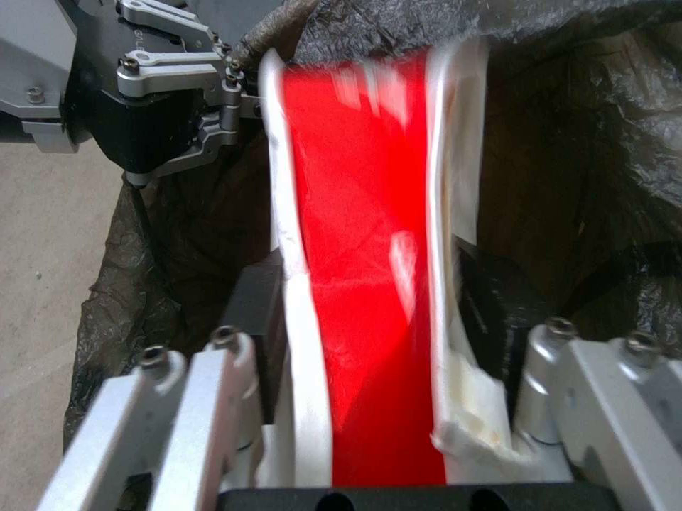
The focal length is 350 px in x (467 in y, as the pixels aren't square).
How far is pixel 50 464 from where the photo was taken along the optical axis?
0.550 m

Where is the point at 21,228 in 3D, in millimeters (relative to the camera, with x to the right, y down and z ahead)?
(-813, -48, 876)

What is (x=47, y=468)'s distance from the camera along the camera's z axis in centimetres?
54.8

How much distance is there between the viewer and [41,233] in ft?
2.814

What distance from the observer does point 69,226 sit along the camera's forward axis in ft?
2.829

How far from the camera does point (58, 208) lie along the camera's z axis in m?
0.912

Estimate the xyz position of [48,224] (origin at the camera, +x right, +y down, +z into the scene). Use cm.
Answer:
(-74.5, -5.7, 87.6)

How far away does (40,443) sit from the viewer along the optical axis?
1.877 feet

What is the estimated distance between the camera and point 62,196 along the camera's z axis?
3.068 ft

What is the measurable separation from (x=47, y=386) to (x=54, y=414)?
0.178 ft

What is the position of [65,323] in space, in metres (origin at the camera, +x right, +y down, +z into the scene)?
(-0.559, 0.106, 0.699)

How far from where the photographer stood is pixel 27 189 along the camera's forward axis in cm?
97.2

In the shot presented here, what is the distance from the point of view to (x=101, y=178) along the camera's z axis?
95.8 cm
